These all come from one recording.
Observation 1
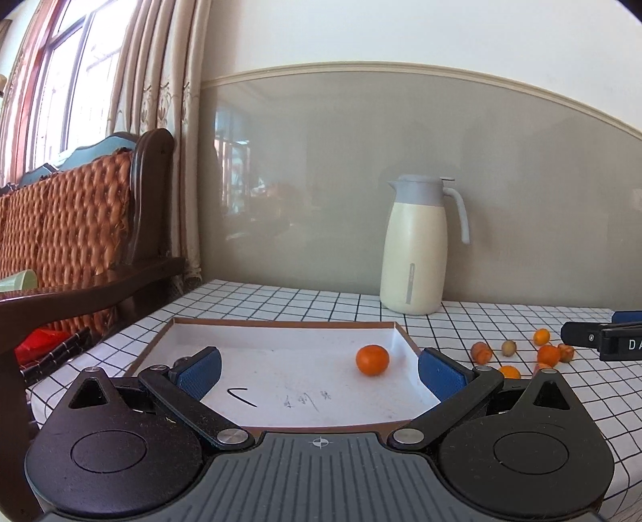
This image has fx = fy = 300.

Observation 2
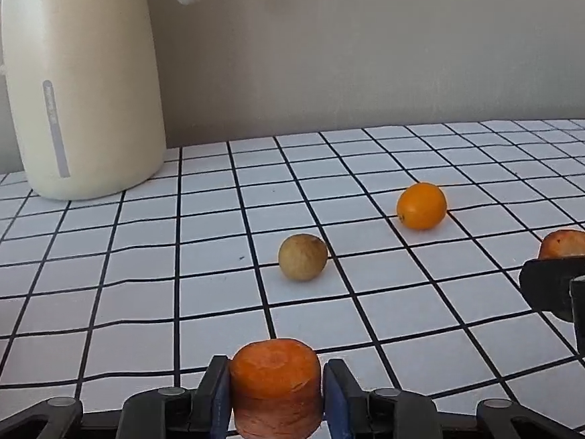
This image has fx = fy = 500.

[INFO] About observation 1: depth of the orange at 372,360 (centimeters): 35.5
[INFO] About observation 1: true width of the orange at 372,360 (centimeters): 4.2
